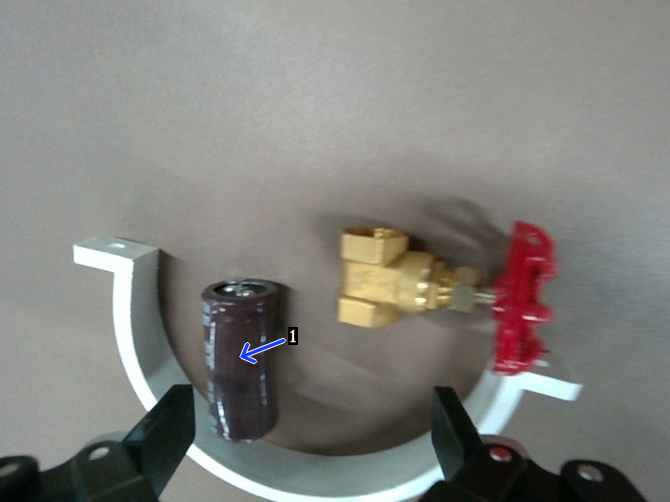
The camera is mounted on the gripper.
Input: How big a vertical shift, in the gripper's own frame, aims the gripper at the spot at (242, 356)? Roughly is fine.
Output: 1 inch up
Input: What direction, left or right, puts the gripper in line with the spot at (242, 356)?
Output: left
